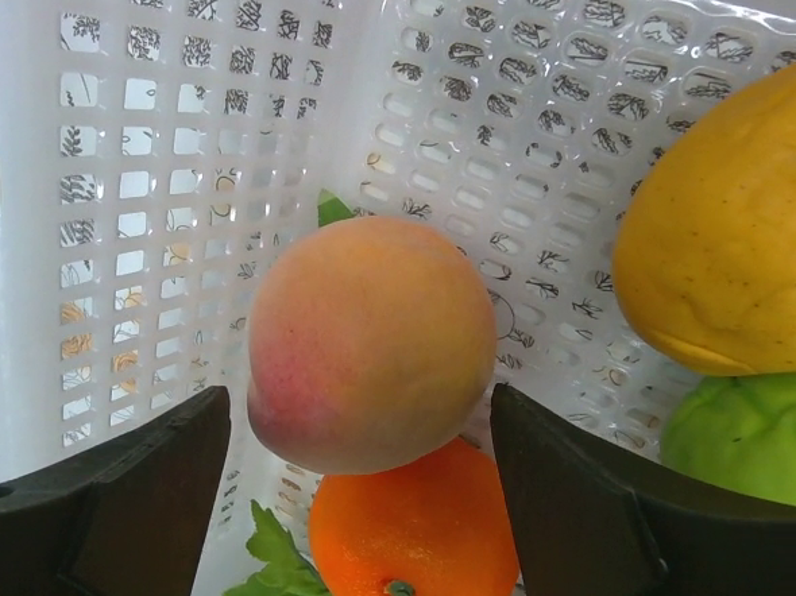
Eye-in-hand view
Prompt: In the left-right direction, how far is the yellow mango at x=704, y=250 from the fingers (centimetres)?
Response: 6.8 to the right

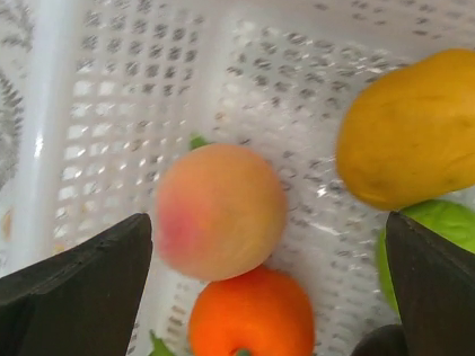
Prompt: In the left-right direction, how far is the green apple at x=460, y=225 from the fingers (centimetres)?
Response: 8.7 to the right

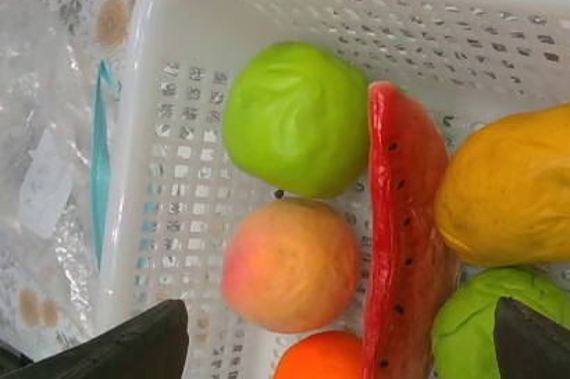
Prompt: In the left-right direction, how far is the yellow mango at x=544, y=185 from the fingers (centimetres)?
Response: 7.6 to the right

